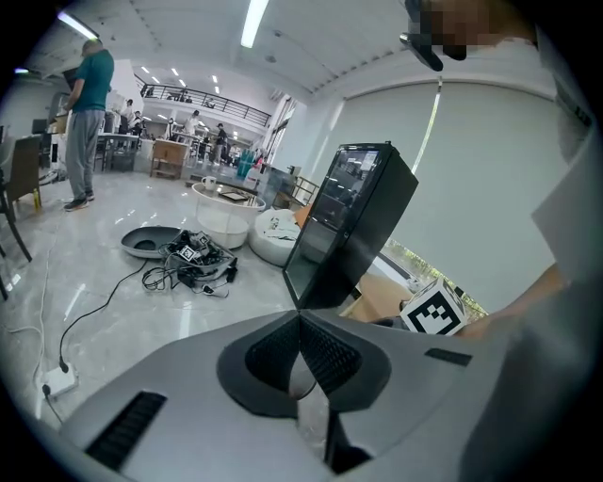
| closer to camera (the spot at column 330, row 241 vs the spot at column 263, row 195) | spot at column 330, row 241 |
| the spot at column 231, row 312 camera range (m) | 0.69 |
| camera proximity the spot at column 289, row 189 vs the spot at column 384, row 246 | spot at column 384, row 246 |
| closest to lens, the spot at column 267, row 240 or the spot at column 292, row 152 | spot at column 267, row 240 |
